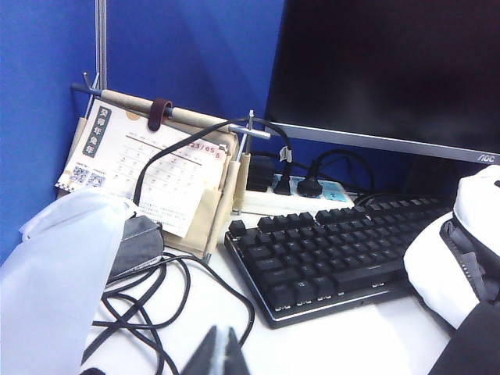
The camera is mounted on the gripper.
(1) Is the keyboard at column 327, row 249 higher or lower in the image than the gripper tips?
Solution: In the image, the keyboard at column 327, row 249 appears higher than the gripper tips.
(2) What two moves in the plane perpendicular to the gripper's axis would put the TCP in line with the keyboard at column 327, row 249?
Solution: Move the gripper 86 millimeters to the right and 173 millimeters down.
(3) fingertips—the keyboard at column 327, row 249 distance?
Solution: My estimate: 317 millimeters.
